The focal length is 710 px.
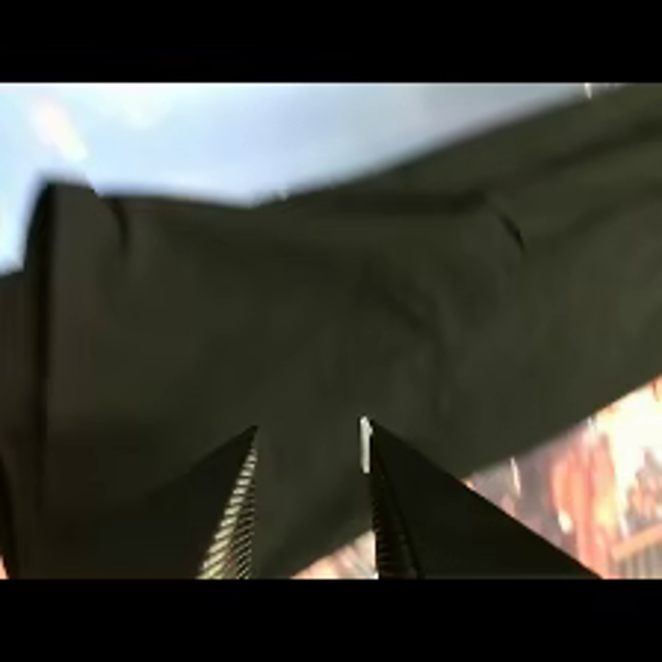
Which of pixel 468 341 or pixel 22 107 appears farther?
pixel 468 341

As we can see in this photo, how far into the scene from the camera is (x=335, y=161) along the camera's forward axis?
0.300 meters

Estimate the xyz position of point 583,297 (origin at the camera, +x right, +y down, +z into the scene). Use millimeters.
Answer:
(142, -23, 368)

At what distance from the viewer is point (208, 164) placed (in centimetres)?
28.0

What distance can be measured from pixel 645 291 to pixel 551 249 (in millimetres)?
72

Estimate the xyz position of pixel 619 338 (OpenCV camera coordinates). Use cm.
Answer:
(16.9, -0.2, 38.5)

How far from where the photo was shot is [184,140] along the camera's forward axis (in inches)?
10.79

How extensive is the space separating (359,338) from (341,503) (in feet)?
0.264

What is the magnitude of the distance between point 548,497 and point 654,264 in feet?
0.459

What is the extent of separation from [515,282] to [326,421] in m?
0.117

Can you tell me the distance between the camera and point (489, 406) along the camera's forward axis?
362mm

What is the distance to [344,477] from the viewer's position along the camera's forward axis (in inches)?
13.16

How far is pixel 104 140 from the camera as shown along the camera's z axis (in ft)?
0.863

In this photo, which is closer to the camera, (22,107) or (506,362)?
(22,107)

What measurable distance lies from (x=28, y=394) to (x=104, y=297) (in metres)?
0.047

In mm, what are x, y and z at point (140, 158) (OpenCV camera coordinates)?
(-64, -70, 269)

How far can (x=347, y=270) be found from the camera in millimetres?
311

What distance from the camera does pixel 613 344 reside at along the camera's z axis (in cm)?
38.5

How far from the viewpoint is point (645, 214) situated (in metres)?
0.370

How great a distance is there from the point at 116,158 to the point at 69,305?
0.058m
